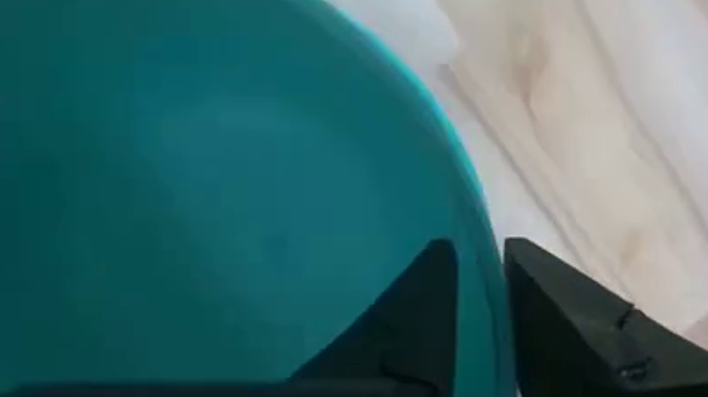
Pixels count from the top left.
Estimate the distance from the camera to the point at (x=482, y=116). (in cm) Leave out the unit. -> 29.5
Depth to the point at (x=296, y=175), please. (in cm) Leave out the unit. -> 15.8
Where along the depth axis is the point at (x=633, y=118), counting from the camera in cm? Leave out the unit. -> 29.6
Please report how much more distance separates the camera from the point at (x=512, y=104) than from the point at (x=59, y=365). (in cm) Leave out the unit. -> 13.1
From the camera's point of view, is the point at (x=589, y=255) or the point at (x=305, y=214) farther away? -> point at (x=589, y=255)
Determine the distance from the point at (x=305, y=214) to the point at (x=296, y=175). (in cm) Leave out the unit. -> 1.1
